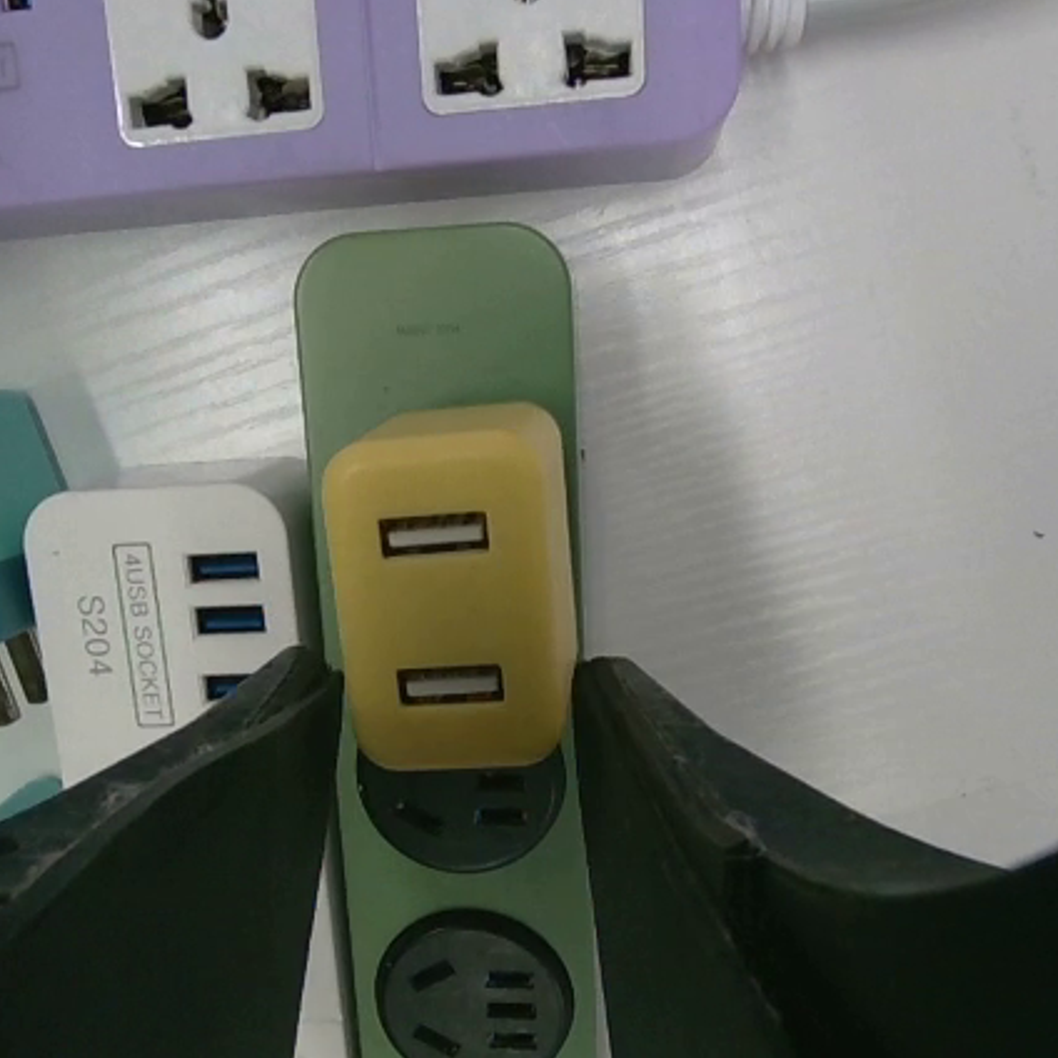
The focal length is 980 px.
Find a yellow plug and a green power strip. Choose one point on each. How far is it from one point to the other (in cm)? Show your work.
Yellow plug: pixel (440, 585), depth ≈ 12.1 cm
Green power strip: pixel (430, 325), depth ≈ 15.6 cm
Gap in the image plane ≈ 4.0 cm
Depth gap = 15.6 - 12.1 = 3.5 cm
Straight-line distance = √(gap in the image plane² + depth gap²) = √(4.0² + 3.5²) = 5.3 cm
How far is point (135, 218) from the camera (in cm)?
17.7
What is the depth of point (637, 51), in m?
0.14
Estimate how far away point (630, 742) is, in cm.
10.2
